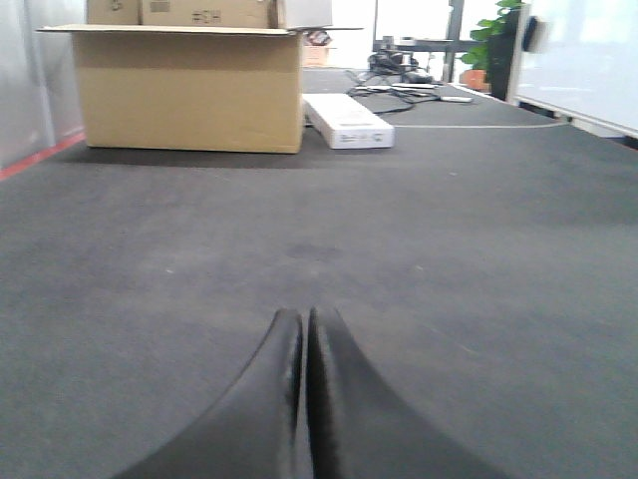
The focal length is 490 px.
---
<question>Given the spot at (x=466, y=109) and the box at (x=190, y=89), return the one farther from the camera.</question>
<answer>the spot at (x=466, y=109)</answer>
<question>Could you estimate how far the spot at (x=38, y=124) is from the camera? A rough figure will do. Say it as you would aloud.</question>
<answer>one hundred ten centimetres</answer>
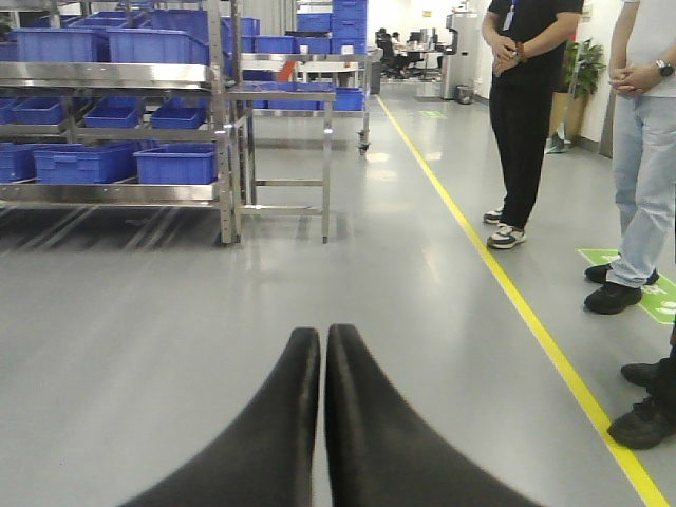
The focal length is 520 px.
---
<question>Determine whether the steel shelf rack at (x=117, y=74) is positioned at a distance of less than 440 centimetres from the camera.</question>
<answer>yes</answer>
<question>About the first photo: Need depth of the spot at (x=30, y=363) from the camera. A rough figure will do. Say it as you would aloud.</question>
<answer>forty centimetres</answer>
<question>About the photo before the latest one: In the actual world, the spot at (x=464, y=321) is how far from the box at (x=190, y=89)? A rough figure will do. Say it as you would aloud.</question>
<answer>seventy-seven centimetres</answer>
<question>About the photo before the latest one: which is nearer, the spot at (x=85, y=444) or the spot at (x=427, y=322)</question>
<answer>the spot at (x=85, y=444)</answer>
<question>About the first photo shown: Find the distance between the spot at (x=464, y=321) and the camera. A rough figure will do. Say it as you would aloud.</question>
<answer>forty-four centimetres</answer>
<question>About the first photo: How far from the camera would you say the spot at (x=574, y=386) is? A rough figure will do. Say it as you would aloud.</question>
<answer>thirty-seven centimetres</answer>
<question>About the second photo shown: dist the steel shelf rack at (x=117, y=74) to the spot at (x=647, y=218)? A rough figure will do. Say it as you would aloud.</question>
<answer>two hundred twenty-three centimetres</answer>
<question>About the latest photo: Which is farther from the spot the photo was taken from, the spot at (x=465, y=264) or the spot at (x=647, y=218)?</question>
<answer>the spot at (x=465, y=264)</answer>
